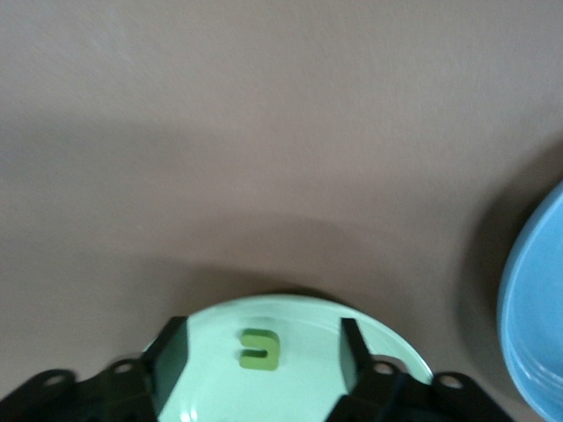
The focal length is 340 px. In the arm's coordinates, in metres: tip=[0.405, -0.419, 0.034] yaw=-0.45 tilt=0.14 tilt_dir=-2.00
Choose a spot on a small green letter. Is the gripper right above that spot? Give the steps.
Small green letter: pixel (260, 347)
Going straight down, the gripper lands at: (266, 311)
Offset right in the image: about -0.004 m
Offset up in the image: about -0.026 m
Image right, in the arm's axes = (cos(yaw), sin(yaw)) = (cos(-0.45), sin(-0.45)) = (0.900, -0.435)
Image up, in the arm's axes = (-sin(yaw), cos(yaw)) = (0.435, 0.900)
Move = offset right * image right + offset up * image up = -0.004 * (0.900, -0.435) + (-0.026) * (0.435, 0.900) = (-0.015, -0.022) m
Goal = tip + move = (0.405, -0.419) + (-0.015, -0.022) = (0.390, -0.441) m
Length of the move = sqrt((-0.015)^2 + (-0.022)^2) = 0.027 m
Lined up (within 0.02 m)? 0.027 >= 0.02, so no
